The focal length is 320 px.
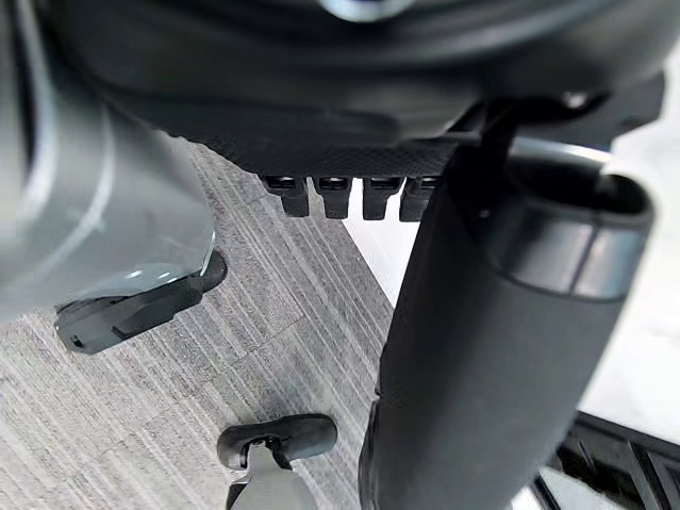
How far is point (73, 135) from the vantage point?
71mm

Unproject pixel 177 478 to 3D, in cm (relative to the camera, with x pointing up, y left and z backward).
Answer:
(-35.3, 25.7, -49.2)

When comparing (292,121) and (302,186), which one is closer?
(292,121)

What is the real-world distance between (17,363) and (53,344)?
5.5 centimetres

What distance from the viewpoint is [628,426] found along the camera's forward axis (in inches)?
10.14

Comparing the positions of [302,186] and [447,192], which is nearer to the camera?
[447,192]

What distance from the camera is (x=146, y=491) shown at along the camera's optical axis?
0.484m

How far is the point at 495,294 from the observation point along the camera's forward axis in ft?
0.116

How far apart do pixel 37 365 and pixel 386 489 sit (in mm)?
630

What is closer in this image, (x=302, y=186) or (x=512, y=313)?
(x=512, y=313)

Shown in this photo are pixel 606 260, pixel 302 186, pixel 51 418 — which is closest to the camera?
pixel 606 260

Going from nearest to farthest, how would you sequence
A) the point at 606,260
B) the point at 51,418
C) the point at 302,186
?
the point at 606,260
the point at 302,186
the point at 51,418

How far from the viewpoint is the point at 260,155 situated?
0.080m

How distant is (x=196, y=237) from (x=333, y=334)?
1.432 ft

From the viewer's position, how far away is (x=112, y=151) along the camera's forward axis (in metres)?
0.084

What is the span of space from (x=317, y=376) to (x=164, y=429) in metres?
0.250

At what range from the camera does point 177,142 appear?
4.88 inches

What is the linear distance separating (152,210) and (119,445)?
1.832ft

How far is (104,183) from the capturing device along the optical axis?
85mm

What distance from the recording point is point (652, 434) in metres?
0.240

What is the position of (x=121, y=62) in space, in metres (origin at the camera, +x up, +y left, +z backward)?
(0.026, 0.029, -0.044)

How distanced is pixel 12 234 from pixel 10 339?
1.939 feet

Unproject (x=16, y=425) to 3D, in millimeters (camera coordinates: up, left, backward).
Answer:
(-251, 477, -461)
